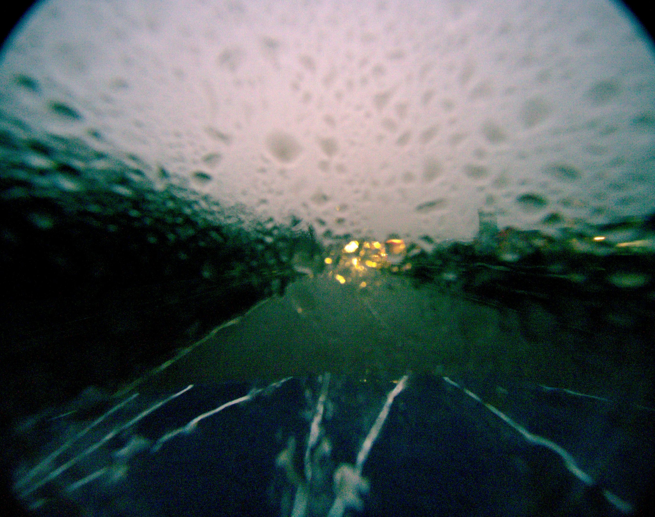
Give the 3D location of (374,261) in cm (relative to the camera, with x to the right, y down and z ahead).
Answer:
(836, 15, 4223)

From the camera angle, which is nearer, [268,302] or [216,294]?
[216,294]

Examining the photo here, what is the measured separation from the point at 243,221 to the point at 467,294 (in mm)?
64218

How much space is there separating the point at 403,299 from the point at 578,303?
4858 mm

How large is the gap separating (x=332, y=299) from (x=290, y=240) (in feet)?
203

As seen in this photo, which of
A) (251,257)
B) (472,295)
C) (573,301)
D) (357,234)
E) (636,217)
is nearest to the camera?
(357,234)

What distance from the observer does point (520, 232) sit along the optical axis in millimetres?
60169

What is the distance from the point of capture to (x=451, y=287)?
1113 centimetres

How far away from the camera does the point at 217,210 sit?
5615cm

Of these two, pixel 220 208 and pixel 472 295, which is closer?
pixel 472 295

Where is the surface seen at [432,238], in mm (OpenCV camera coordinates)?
(1391, -309, 3093)

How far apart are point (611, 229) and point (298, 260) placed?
65625 mm

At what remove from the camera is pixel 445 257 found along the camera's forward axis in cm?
4766

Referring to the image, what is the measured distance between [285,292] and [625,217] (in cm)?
10497

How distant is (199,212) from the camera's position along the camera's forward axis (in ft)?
167

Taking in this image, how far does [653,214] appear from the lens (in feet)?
214

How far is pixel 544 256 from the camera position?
27.1 metres

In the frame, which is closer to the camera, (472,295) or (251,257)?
(472,295)

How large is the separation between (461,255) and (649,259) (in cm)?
2335

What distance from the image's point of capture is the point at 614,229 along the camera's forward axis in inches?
439

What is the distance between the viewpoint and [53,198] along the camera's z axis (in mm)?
25341

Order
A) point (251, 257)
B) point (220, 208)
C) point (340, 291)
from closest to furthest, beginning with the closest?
point (340, 291) < point (251, 257) < point (220, 208)

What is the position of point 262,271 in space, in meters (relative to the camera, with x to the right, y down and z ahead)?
(-13.90, 2.21, 48.02)
